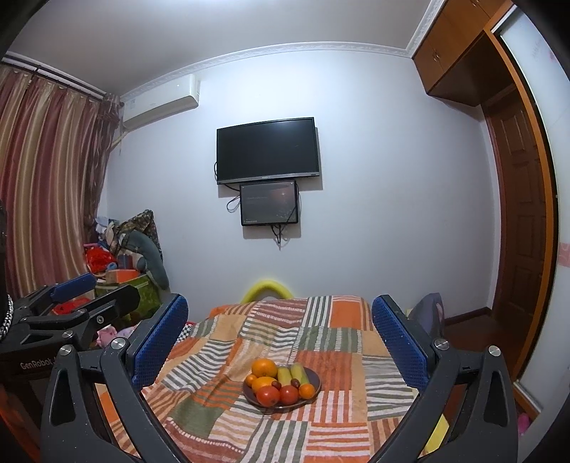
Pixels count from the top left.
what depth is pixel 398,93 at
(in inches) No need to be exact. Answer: Approximately 52 inches.
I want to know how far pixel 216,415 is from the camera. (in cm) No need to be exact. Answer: About 35 centimetres from the camera.
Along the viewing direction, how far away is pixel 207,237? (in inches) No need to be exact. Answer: 64 inches.
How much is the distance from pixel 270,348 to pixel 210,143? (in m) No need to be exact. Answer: They're about 1.51 metres apart.
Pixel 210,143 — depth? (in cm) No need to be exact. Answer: Around 156 centimetres.
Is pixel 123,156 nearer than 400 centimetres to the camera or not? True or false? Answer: true
